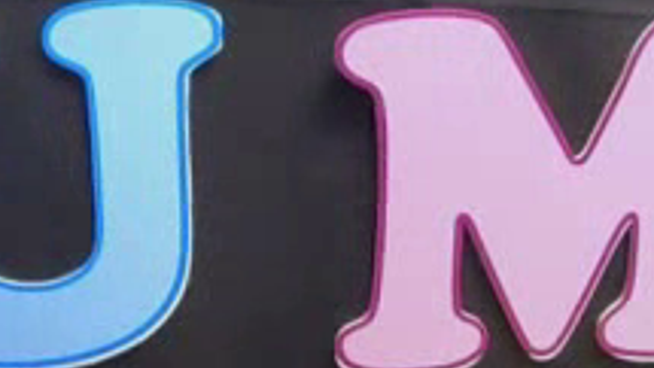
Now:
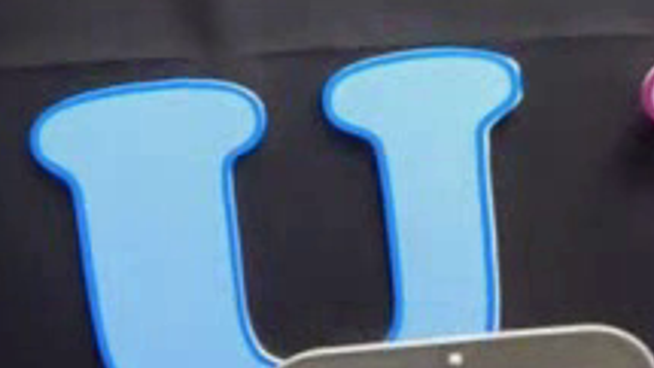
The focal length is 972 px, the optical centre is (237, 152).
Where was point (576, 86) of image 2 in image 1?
[276, 41]
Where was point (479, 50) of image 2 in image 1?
[187, 1]
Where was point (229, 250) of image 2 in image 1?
out of view
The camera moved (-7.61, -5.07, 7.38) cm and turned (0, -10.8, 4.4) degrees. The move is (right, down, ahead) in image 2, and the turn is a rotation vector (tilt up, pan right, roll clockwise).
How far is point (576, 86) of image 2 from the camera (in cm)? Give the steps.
In image 1: (276, 41)
Lens distortion: too large to triangulate
Depth by eye ~ 61.7 cm
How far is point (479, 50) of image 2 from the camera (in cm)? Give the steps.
In image 1: (187, 1)
Lens distortion: too large to triangulate
Depth by eye ~ 62.6 cm
